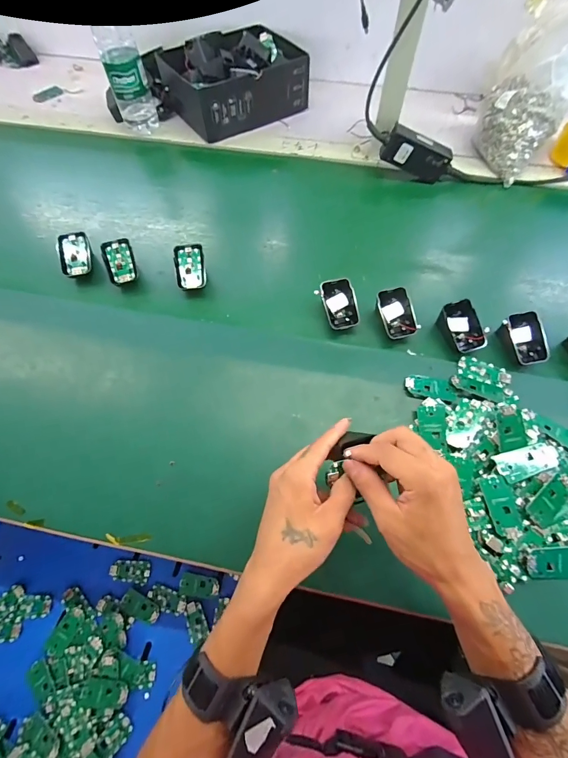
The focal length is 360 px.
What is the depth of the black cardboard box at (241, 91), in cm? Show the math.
Edges: (170, 105), (308, 54)
Actual size: about 29.5 cm
Size in the image = sqrt((308 - 170)^2 + (105 - 54)^2) = 147 px
Depth = focal length * actual size / size in the image = 360 * 29.5 / 147 = 72.2 cm
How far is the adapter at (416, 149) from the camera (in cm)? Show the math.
Edges: (387, 139), (447, 172)
Actual size: about 11.6 cm
Size in the image = sqrt((447 - 387)^2 + (172 - 139)^2) = 68 px
Depth = focal length * actual size / size in the image = 360 * 11.6 / 68 = 61.4 cm
